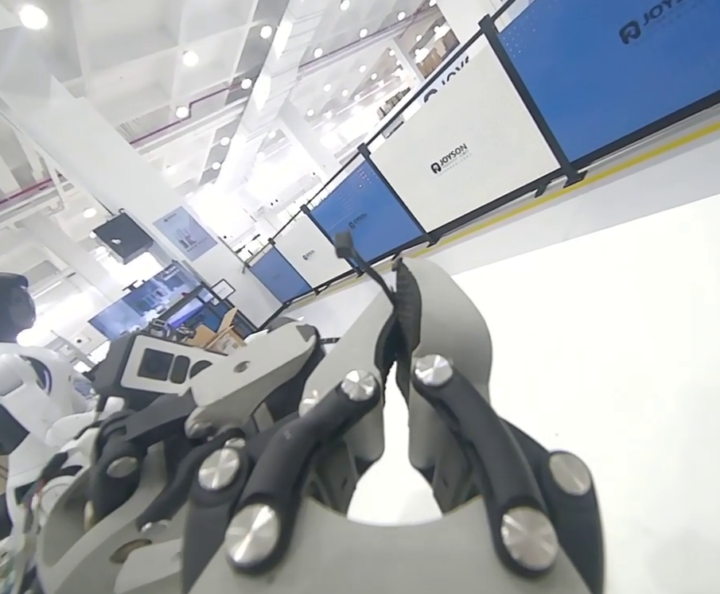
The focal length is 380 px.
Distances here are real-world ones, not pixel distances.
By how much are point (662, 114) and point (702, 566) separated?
235.2 centimetres

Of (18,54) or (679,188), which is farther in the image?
(18,54)

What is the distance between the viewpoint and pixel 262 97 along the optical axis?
740.1 cm

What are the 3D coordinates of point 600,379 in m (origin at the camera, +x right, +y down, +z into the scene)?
(0.201, 0.069, 0.273)

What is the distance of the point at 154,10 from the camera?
6.115m

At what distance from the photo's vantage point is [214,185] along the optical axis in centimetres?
738.3

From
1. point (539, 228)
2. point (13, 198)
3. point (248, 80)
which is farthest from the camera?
point (248, 80)

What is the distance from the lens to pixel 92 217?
673.0cm

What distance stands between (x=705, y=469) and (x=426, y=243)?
3103mm

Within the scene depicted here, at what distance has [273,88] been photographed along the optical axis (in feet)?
24.308

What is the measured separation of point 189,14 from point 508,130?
6.760 meters

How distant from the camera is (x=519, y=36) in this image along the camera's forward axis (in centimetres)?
186.5

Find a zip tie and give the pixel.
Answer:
(363, 263)

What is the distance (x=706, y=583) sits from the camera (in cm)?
15.2

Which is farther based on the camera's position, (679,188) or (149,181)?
(149,181)

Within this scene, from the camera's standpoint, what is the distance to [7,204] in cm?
628.9

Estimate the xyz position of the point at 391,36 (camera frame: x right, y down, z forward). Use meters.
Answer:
(0.778, -5.642, 7.669)

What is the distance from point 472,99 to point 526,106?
0.351 meters
